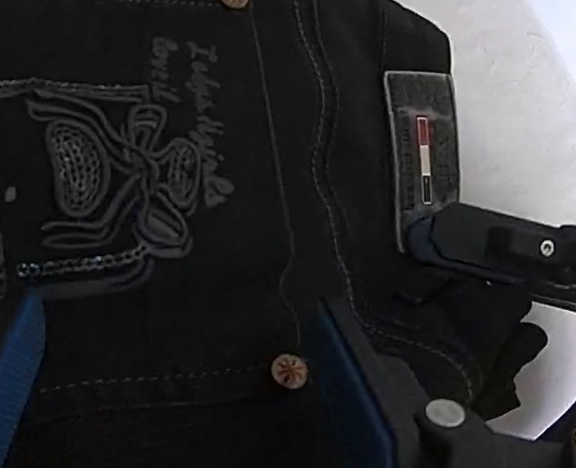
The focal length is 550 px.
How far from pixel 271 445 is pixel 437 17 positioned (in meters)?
0.328

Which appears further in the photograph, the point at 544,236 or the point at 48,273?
the point at 544,236

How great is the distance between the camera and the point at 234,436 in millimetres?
139

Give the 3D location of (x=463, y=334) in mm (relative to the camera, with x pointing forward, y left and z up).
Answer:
(209, -71, -41)

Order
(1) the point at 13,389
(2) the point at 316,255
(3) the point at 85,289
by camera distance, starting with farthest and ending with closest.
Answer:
(2) the point at 316,255
(3) the point at 85,289
(1) the point at 13,389

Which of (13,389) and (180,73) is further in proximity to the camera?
(180,73)

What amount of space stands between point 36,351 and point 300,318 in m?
0.083

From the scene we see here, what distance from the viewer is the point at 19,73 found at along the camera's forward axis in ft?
0.393

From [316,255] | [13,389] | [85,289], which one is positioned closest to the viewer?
[13,389]

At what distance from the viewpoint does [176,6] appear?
157 mm

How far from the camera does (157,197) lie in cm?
14.1

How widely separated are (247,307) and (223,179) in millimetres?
37

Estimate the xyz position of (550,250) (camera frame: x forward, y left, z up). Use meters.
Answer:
(0.188, -0.099, -0.009)

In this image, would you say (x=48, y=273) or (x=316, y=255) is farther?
(x=316, y=255)

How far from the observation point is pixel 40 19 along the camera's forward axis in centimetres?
12.6

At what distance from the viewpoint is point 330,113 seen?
0.626 feet

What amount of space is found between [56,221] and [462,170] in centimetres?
23.2

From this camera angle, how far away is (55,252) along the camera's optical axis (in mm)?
121

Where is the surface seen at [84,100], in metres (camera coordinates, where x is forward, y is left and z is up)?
(0.131, 0.052, 0.034)

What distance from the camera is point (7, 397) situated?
3.32 inches

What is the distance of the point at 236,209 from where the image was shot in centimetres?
15.8

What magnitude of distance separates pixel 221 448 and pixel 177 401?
0.018m

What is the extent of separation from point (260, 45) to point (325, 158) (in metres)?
0.044
